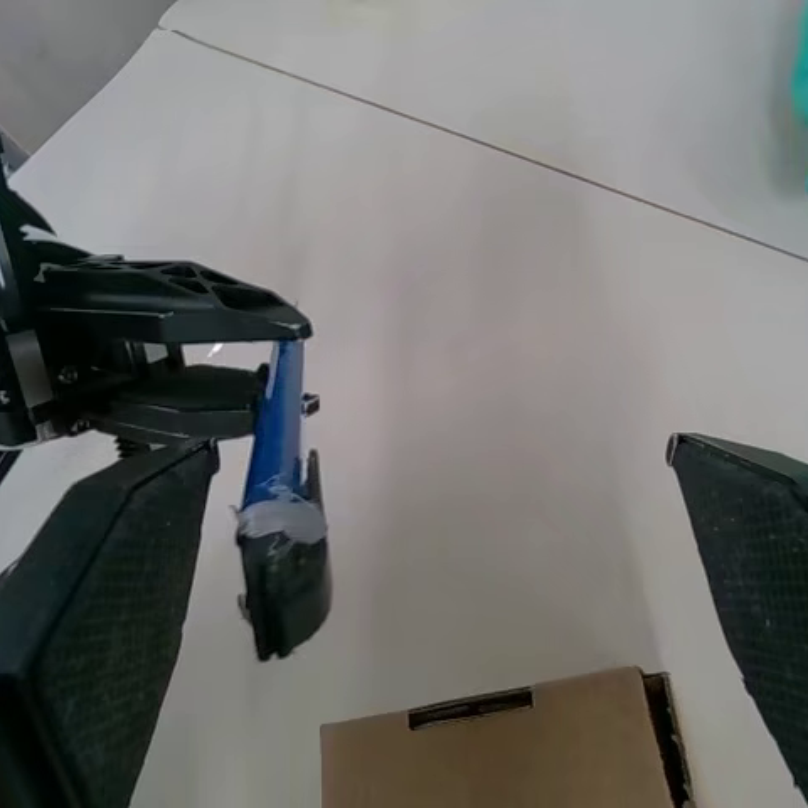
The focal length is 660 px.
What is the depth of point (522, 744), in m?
0.16
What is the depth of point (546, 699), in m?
0.16
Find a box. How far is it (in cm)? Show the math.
Position in the image: (586, 741)
Endpoints: (322, 738), (679, 738)
Size in pixels = 679 − 322 = 357 px
Actual size ≈ 9.1 cm
Distance from the camera = focal length × actual size ÷ size in pixels = 660 × 9.1 ÷ 357 = 16.8 cm
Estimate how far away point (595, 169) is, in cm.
32.2
